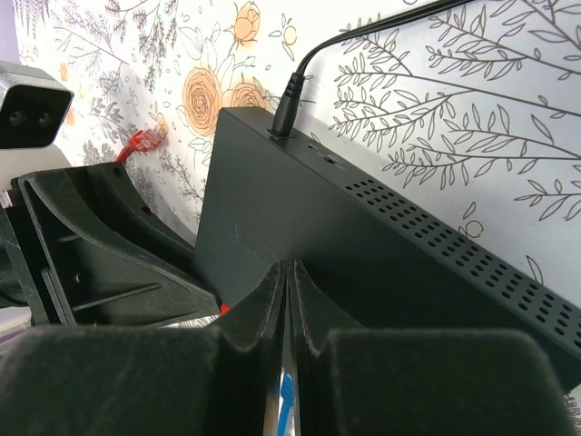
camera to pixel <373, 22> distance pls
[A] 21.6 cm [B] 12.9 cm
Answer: [B] 12.9 cm
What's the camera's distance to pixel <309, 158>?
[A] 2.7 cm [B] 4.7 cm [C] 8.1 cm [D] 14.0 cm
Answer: [D] 14.0 cm
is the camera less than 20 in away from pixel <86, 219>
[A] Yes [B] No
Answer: [A] Yes
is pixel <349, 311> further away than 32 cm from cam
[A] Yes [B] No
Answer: [B] No
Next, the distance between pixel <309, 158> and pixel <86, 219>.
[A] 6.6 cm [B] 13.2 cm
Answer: [B] 13.2 cm
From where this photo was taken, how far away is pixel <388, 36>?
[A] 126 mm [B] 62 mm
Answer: [A] 126 mm
